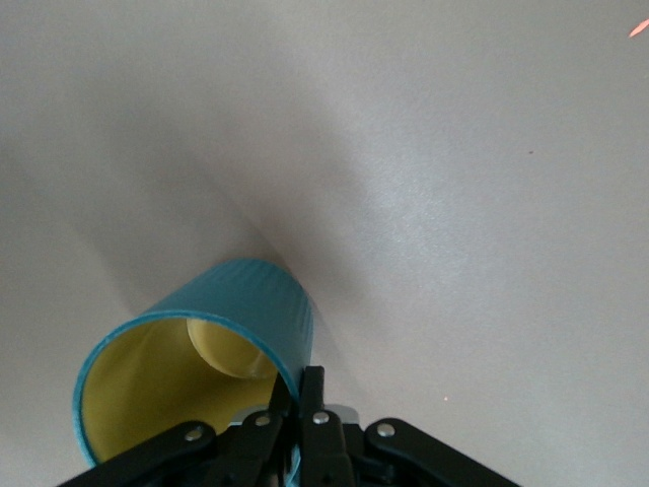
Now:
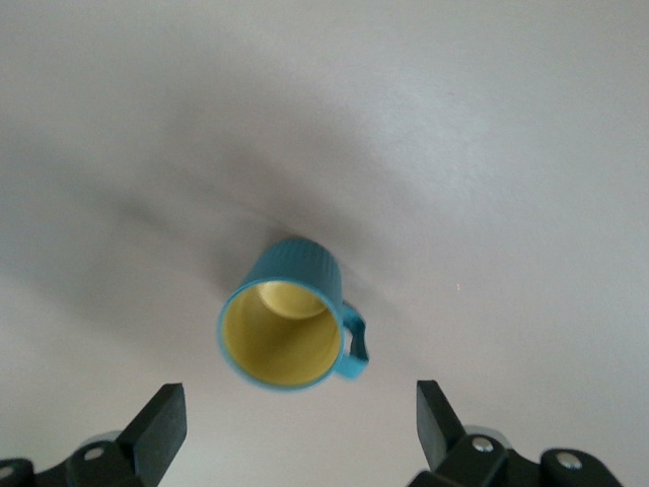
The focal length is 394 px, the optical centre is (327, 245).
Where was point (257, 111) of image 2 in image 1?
[279, 67]
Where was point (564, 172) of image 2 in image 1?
[624, 298]
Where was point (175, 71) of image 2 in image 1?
out of view
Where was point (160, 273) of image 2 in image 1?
[49, 236]
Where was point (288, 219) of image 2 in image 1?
[263, 229]
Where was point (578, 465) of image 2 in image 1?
on the gripper
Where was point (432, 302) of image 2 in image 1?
[408, 405]
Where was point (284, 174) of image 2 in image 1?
[282, 166]
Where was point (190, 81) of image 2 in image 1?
out of view
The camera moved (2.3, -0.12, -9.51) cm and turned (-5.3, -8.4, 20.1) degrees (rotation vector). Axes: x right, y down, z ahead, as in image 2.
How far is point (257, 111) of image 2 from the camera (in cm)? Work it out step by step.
Match in image 1: (279, 67)
Lens distortion: small
Corrected for the turn = (279, 67) rotated by (5.3, 8.4, -20.1) degrees = (269, 44)
Parallax in y = 44 - 111 = -67 px
Pixels from centre = 44 - 245 = -201 px
Depth = (focal length · move down - pixels from centre · move ahead) / parallax = (394 · (-0.12) - (-201) · (-9.51)) / (-67) = (-47.28 - 1911.51) / (-67) = -1958.79 / (-67) = 29.2 cm
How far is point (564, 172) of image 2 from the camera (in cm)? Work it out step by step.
Match in image 1: (624, 298)
Lens distortion: small
Corrected for the turn = (624, 298) rotated by (5.3, 8.4, -20.1) degrees = (721, 136)
Parallax in x = 721 - 564 = 157 px
Pixels from centre = 721 - 327 = 394 px
Depth = (focal length · move right - pixels from centre · move ahead) / parallax = (394 · 2.3 - 394 · (-9.51)) / 157 = (906.2 - (-3746.94)) / 157 = 4653.14 / 157 = 29.6 cm
